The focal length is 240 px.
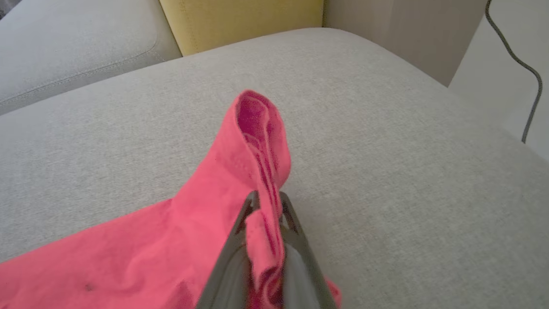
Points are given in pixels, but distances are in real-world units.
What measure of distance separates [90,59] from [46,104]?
0.732 ft

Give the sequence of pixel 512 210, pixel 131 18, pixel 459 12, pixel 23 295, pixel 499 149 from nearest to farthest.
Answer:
pixel 23 295 < pixel 512 210 < pixel 499 149 < pixel 459 12 < pixel 131 18

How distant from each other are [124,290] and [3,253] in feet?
0.372

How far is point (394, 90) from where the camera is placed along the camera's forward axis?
0.268m

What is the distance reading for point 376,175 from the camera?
0.627ft

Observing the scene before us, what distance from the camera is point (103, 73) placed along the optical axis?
474mm

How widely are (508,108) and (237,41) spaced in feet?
1.835

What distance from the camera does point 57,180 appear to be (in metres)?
0.199

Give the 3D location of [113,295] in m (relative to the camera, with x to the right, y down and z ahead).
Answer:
(-0.096, 0.083, 0.130)

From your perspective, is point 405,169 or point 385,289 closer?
point 385,289

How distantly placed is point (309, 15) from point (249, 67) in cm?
29.5

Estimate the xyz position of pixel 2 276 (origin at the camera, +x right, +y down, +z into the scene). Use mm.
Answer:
(-179, 79, 136)

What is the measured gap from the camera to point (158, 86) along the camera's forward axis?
11.77 inches

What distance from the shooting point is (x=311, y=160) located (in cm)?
20.3

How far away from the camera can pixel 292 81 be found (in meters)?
0.284

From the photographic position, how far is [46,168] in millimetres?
209

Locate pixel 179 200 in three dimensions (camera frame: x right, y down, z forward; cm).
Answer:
(-6.6, 3.2, 16.4)

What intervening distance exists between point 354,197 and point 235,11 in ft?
1.400

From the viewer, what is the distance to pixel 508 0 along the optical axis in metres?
0.457

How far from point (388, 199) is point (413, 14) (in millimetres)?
393

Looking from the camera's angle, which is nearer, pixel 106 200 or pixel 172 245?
pixel 172 245

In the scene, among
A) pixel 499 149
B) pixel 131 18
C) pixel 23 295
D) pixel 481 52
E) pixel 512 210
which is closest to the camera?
pixel 23 295

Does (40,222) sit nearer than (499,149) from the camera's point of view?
Yes
